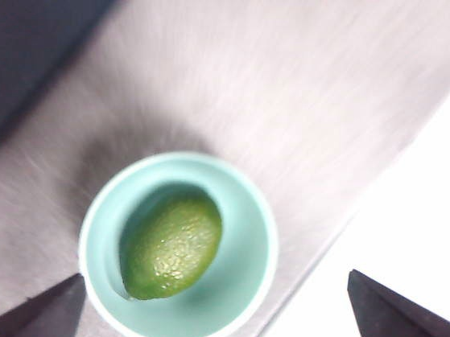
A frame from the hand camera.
<question>How far apart are the jaw tips and the teal bowl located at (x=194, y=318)? A rough figure will do.</question>
<answer>The separation between the fingertips and the teal bowl measures 14 cm.</answer>
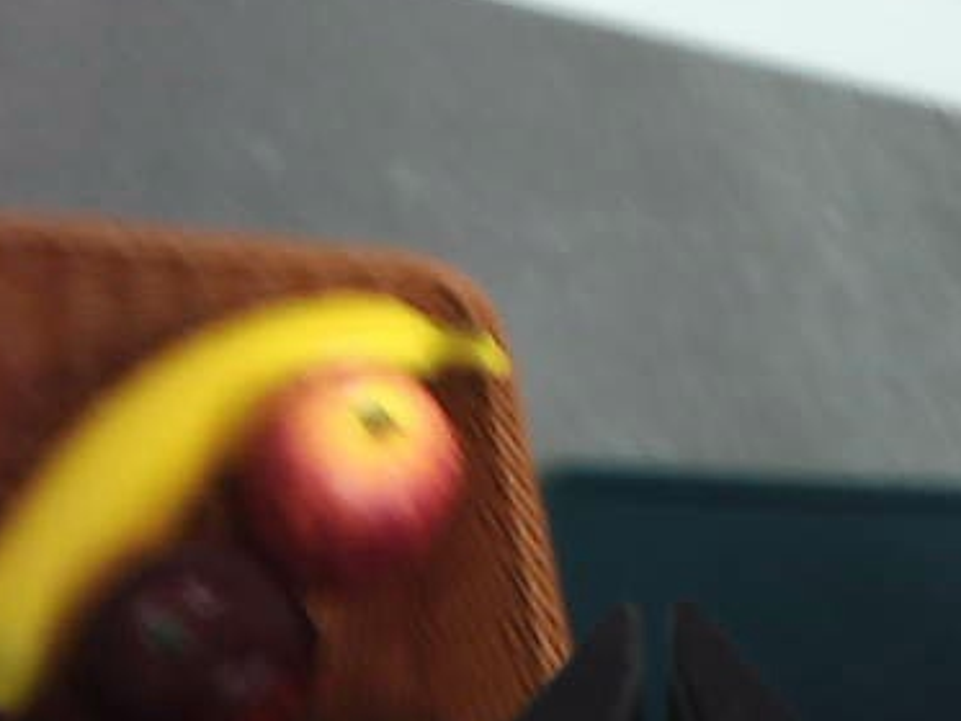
<question>How far apart are the jaw tips and the banana? A rough figure will do.</question>
<answer>The separation between the fingertips and the banana measures 28 cm.</answer>
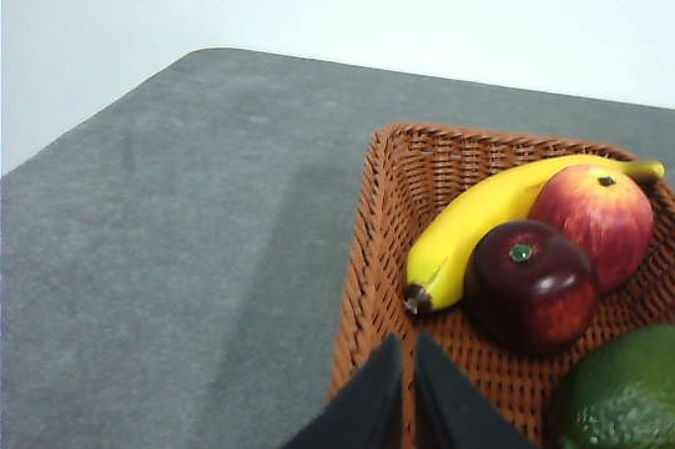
<question>How far apart are the jaw tips and the banana? A rough figure will do.</question>
<answer>The separation between the fingertips and the banana measures 24 cm.</answer>
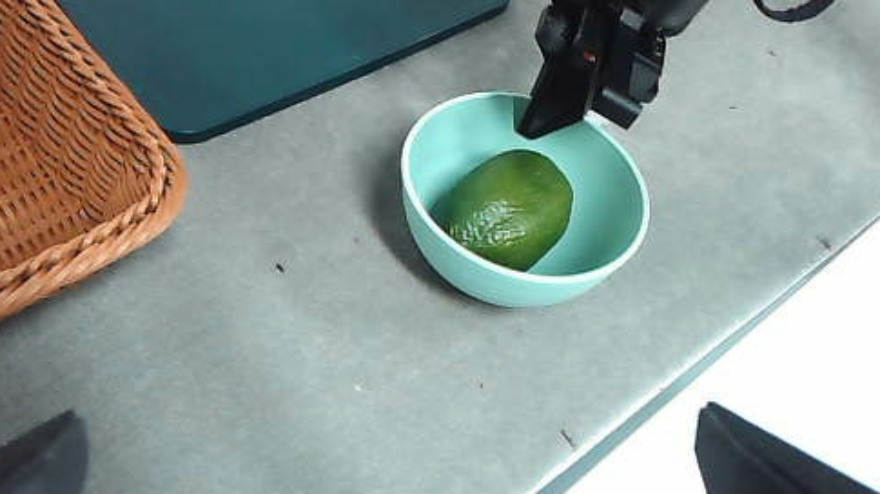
<question>How far apart are the jaw tips and the wicker basket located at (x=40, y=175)? A rough figure will do.</question>
<answer>The separation between the fingertips and the wicker basket measures 33 cm.</answer>
